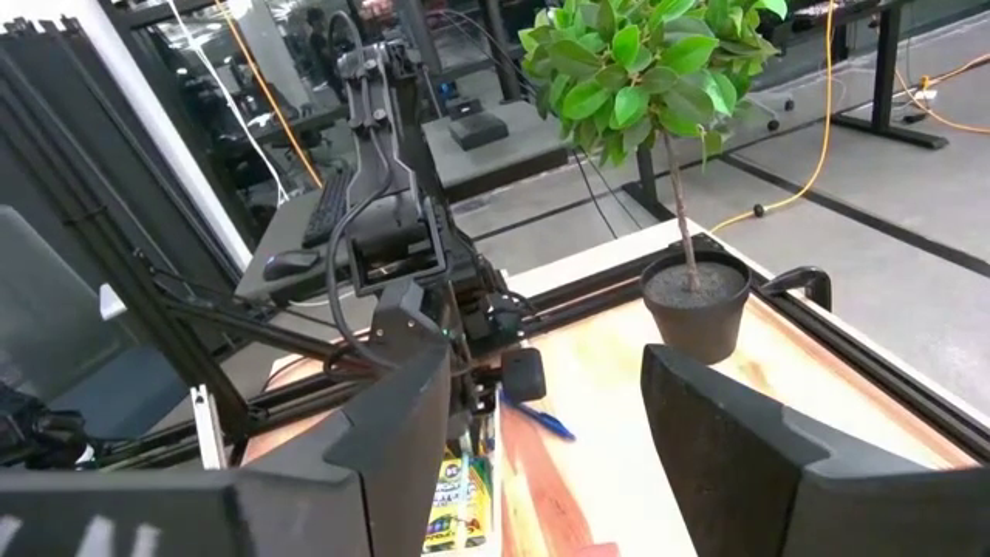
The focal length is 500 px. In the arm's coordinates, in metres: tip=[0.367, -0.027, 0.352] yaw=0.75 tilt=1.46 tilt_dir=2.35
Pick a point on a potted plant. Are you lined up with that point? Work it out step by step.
Potted plant: pixel (641, 67)
Going straight down, the gripper lands: below the picture
Offset right in the picture ~ 0.100 m
Offset up in the picture ~ 0.323 m
Picture right, in the arm's axes = (cos(yaw), sin(yaw)) = (cos(0.75), sin(0.75)) = (0.732, 0.682)
Picture up, in the arm's axes = (-sin(yaw), cos(yaw)) = (-0.682, 0.732)
Move = offset right * picture right + offset up * picture up = 0.100 * (0.732, 0.682) + 0.323 * (-0.682, 0.732) = (-0.147, 0.305) m
New position = tip + move = (0.367, -0.027) + (-0.147, 0.305) = (0.220, 0.278) m
Distance to move = sqrt((-0.147)**2 + 0.305**2) = 0.339 m
Lined up (within 0.02 m)? 0.339 >= 0.02, so no
